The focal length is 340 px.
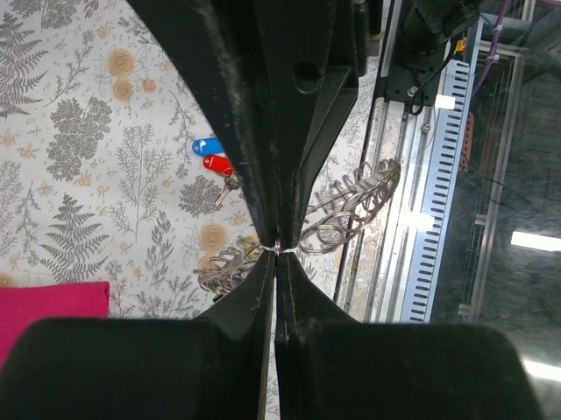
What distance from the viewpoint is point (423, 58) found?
0.468 metres

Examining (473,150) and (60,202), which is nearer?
(60,202)

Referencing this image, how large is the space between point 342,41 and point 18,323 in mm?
546

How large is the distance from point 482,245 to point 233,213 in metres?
0.358

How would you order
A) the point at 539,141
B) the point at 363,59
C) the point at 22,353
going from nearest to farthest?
the point at 22,353, the point at 363,59, the point at 539,141

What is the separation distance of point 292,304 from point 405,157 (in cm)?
43.7

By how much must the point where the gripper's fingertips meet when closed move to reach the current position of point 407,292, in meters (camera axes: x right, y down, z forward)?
(0.175, 0.089, 0.318)

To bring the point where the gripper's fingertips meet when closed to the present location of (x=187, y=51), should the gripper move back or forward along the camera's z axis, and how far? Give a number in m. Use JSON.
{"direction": "back", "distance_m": 0.060}

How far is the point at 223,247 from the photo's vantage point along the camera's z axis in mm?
476

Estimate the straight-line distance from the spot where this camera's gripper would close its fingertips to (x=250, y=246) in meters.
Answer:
0.327

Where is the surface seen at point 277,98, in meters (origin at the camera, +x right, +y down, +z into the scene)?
(-0.001, -0.034, 0.098)

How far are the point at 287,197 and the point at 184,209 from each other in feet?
1.234

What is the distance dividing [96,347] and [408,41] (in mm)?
531

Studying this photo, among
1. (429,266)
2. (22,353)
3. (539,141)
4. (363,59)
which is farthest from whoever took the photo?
(539,141)

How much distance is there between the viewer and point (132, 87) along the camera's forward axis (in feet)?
1.600

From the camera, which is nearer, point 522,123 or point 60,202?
point 60,202

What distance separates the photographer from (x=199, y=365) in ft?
0.102

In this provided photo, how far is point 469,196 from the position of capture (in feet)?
1.630

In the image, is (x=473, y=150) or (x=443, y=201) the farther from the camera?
(x=473, y=150)

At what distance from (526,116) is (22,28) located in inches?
30.38

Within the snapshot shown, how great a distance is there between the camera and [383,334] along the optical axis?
3.3 cm

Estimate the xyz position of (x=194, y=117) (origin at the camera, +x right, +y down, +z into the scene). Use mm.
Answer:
(-126, -138, 484)

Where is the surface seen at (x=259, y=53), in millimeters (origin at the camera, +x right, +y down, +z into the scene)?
(-6, -44, 93)

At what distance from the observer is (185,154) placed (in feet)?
1.581

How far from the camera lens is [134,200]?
0.481 m

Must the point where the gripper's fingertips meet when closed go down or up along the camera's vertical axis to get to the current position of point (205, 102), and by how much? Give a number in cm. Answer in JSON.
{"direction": "up", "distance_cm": 5.3}

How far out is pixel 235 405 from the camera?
50mm
